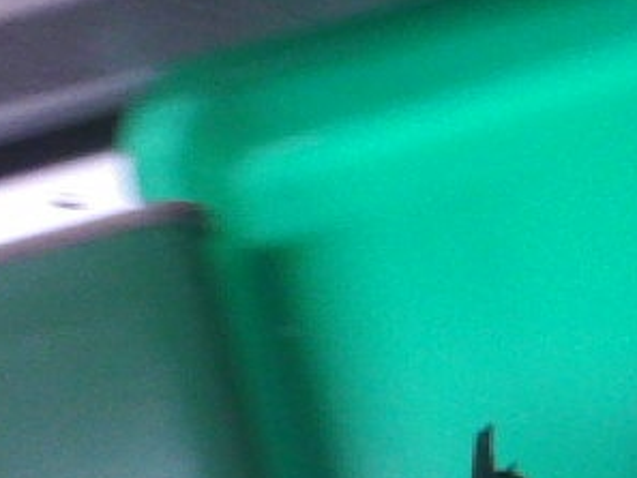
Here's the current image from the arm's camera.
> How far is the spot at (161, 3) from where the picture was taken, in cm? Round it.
26 centimeters
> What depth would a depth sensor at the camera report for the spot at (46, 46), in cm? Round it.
26 centimeters
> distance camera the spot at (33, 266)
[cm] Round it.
25 centimeters
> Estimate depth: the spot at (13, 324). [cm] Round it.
25 centimeters
